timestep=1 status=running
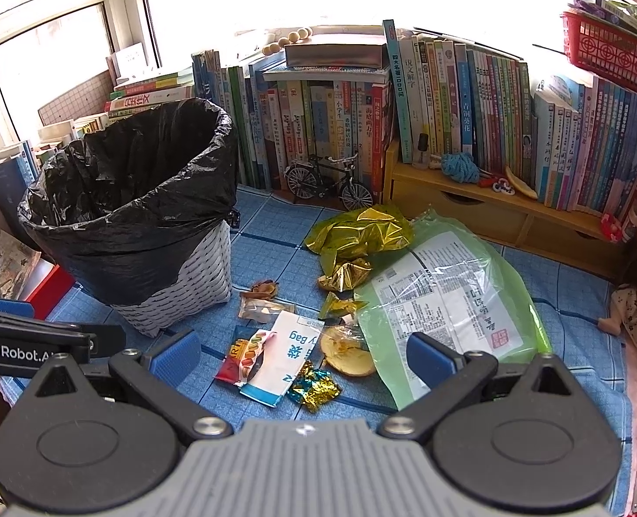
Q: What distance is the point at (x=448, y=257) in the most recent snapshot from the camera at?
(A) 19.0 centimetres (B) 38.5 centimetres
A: (B) 38.5 centimetres
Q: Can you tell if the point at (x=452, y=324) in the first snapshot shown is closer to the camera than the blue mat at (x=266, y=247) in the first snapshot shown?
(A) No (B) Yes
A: (B) Yes
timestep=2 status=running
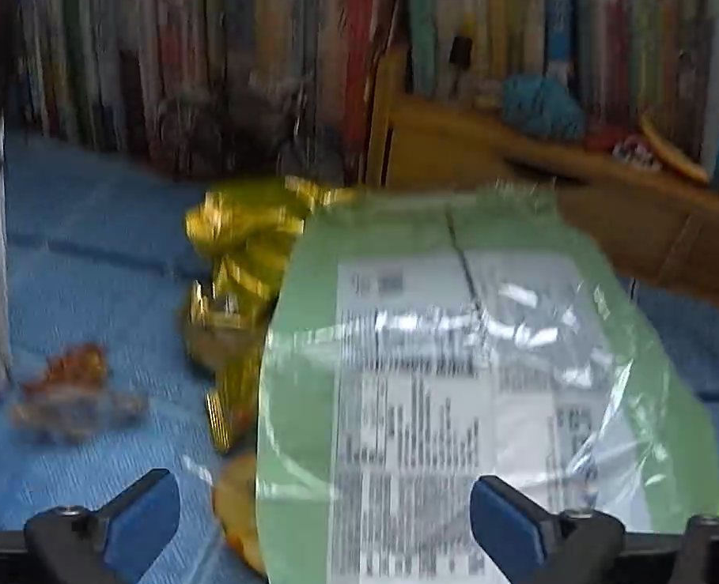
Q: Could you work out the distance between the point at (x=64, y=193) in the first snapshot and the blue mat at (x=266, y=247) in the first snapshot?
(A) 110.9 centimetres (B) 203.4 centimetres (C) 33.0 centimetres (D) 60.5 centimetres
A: (C) 33.0 centimetres
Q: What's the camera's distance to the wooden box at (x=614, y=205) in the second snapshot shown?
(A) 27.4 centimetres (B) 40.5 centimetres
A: (B) 40.5 centimetres
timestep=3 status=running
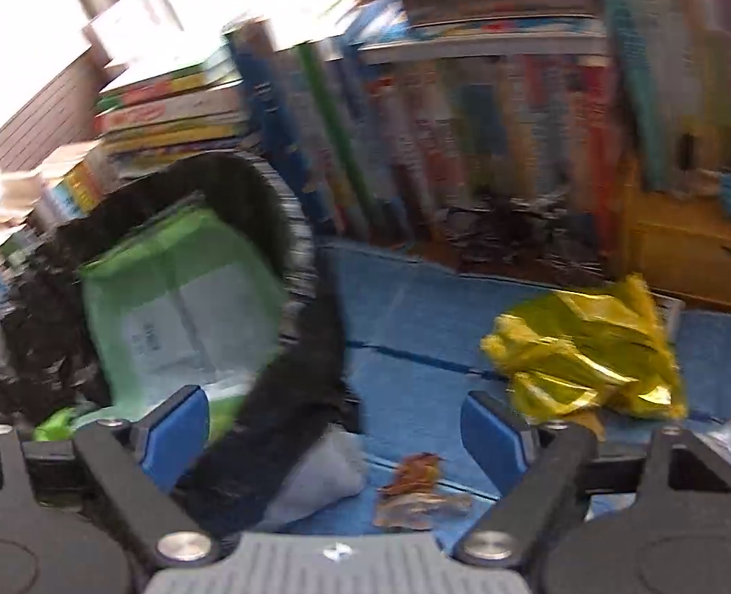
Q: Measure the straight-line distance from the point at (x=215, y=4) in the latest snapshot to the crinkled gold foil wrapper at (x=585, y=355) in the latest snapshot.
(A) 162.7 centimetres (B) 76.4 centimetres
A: (B) 76.4 centimetres
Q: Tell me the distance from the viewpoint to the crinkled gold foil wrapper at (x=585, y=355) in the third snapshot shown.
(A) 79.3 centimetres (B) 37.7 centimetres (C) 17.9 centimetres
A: (B) 37.7 centimetres
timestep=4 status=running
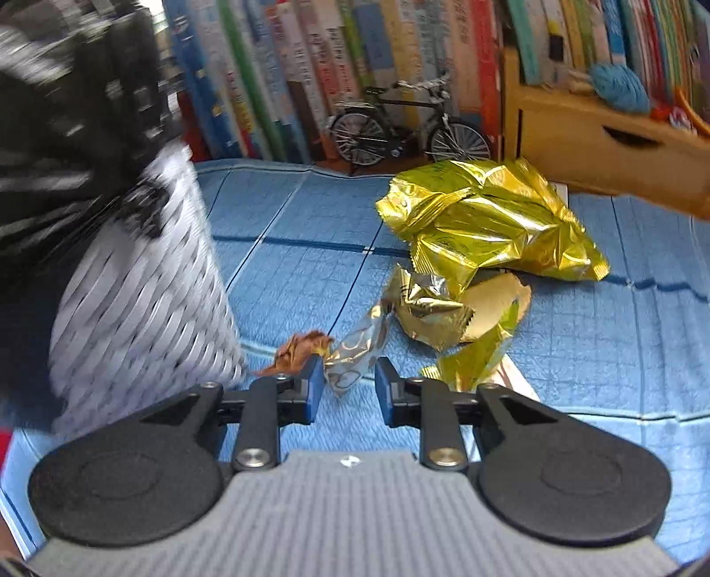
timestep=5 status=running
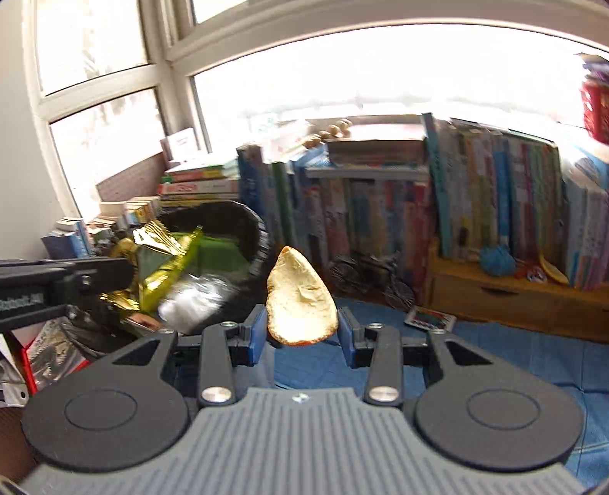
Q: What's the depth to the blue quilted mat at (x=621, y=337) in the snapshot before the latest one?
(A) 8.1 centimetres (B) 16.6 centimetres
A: (B) 16.6 centimetres
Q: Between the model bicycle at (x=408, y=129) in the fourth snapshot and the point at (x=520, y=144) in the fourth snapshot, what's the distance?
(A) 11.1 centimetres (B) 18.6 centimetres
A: (A) 11.1 centimetres
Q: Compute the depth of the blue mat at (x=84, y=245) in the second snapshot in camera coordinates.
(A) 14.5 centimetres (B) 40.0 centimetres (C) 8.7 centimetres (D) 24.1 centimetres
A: (B) 40.0 centimetres
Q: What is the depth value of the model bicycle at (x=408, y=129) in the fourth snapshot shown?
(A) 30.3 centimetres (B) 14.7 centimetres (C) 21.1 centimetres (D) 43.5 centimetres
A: (A) 30.3 centimetres
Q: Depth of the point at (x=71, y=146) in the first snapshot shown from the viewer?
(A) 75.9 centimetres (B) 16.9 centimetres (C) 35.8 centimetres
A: (C) 35.8 centimetres
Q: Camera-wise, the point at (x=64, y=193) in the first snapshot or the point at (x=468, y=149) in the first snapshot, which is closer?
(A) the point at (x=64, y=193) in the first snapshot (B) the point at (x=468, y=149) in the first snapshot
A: (A) the point at (x=64, y=193) in the first snapshot
